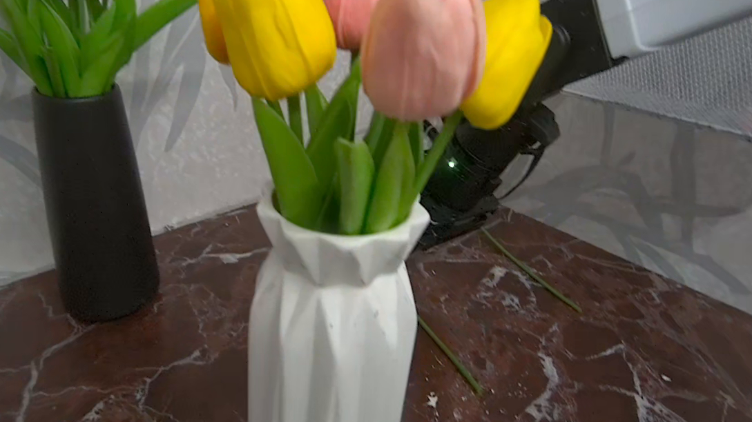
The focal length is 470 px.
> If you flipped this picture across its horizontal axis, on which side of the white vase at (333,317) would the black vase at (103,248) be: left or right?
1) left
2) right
1)
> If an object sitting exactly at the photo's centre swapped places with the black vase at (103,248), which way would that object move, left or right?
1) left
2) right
1)
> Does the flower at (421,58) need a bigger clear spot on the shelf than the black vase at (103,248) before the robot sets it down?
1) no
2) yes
1)
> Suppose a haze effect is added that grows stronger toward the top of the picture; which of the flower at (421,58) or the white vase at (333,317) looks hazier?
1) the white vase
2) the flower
2)
